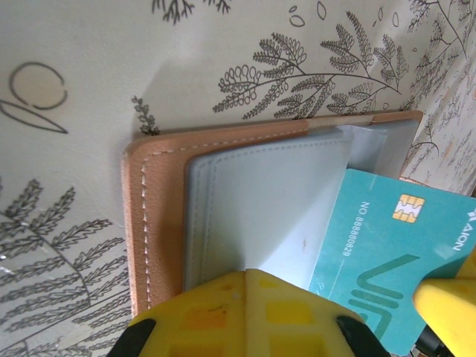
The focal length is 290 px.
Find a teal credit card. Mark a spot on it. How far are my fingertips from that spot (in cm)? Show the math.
Where the fingertips would meet: at (246, 285), depth: about 9.4 cm
Teal credit card: at (397, 233), depth: about 11.9 cm
Forward = object depth - fingertip depth = 11.9 - 9.4 = 2.5 cm
Right of the fingertips: about 6.3 cm
Down from the fingertips: about -1.2 cm
Distance = sqrt(forward^2 + right^2 + down^2) = sqrt(2.5^2 + 6.3^2 + (-1.2)^2) = 6.9 cm
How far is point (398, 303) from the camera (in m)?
0.129
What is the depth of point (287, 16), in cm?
7.3
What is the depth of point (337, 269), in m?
0.132
